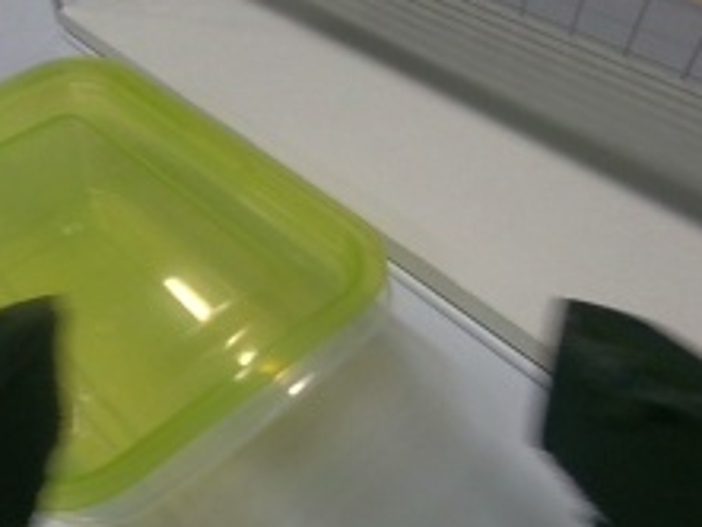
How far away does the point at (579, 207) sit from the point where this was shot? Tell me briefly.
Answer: From where the picture was taken, the point at (579, 207) is about 24.8 centimeters away.
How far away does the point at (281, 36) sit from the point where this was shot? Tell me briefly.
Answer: From where the picture was taken, the point at (281, 36) is about 32.0 centimeters away.
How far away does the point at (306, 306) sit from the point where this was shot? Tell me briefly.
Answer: From where the picture was taken, the point at (306, 306) is about 21.3 centimeters away.
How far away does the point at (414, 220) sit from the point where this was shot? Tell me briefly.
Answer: From where the picture was taken, the point at (414, 220) is about 24.0 centimeters away.
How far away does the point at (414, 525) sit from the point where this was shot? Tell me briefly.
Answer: From where the picture was taken, the point at (414, 525) is about 17.8 centimeters away.
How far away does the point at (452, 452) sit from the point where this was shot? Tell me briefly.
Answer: From where the picture was taken, the point at (452, 452) is about 19.4 centimeters away.
